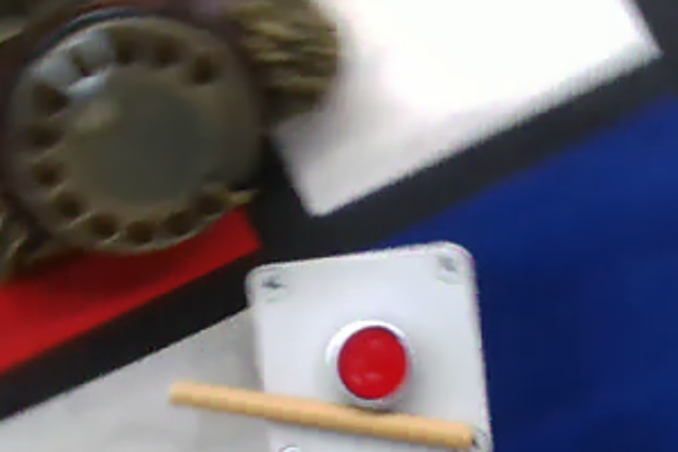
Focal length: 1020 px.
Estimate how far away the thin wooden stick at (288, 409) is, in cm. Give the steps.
Physical size ≈ 10.1 cm
Edges: (170, 391), (474, 438)
Size in the image = √((474 - 170)² + (438 - 391)²) = 308 px
Distance from the camera = focal length · physical size / size in the image = 1020 · 10.1 / 308 = 33.4 cm
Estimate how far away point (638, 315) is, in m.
0.424
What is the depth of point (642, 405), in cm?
42.3
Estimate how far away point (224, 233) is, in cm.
42.3
